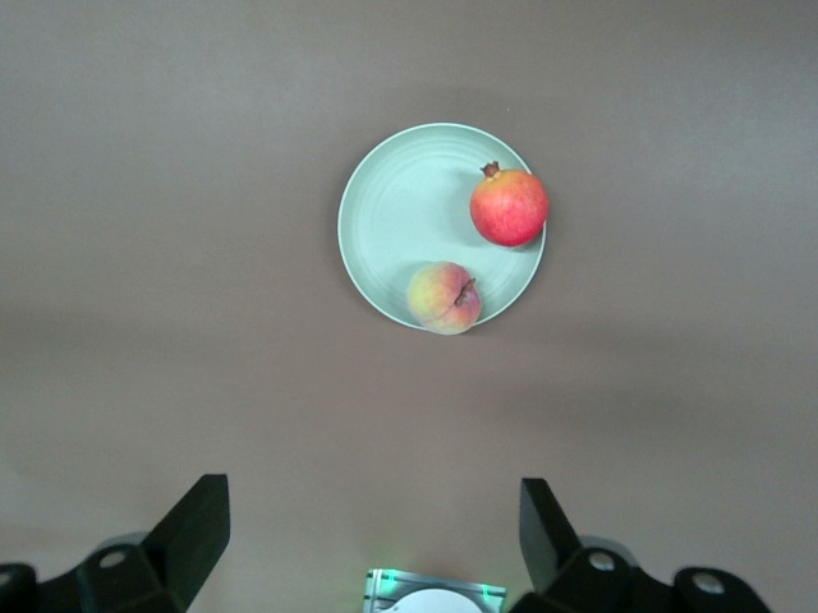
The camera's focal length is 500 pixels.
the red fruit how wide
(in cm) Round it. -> 8 centimeters
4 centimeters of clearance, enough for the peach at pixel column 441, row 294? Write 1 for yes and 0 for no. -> 0
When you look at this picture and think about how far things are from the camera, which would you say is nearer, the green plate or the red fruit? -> the red fruit
